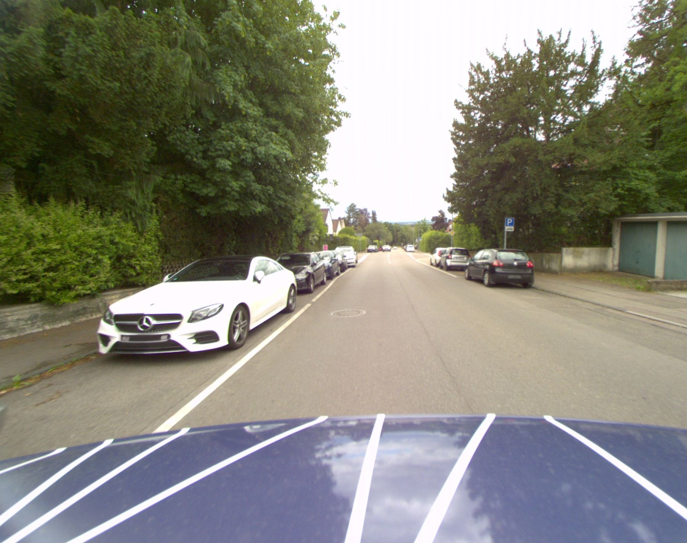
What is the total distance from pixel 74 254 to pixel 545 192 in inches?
728

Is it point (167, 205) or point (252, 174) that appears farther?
point (252, 174)

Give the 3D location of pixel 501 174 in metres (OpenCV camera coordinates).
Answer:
(8.98, -5.46, 17.21)

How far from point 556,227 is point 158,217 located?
16477mm

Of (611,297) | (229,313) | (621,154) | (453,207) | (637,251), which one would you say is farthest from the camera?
(453,207)

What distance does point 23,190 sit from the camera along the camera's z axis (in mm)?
8140

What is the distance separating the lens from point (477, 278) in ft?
42.6

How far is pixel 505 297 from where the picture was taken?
1010 centimetres

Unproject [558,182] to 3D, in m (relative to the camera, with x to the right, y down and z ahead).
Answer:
(10.14, -4.15, 13.98)

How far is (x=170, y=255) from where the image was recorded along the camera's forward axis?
1007 centimetres

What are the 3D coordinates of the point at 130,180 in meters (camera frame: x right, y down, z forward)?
(-5.59, -2.45, 9.30)

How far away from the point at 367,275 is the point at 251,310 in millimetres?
12908

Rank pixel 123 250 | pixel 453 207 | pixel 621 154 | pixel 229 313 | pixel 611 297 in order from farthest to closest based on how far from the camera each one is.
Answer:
pixel 453 207 > pixel 621 154 > pixel 611 297 > pixel 123 250 > pixel 229 313

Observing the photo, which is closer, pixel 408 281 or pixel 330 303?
pixel 330 303

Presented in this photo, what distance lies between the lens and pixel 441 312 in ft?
25.7

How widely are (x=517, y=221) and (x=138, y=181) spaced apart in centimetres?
1862

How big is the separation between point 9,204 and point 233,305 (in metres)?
4.68

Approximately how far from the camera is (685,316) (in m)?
6.69

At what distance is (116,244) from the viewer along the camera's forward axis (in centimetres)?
802

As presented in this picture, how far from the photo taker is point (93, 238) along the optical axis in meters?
7.19

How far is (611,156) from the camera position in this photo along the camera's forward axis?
12452mm

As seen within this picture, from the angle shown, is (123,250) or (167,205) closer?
(123,250)

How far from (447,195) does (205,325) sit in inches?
801
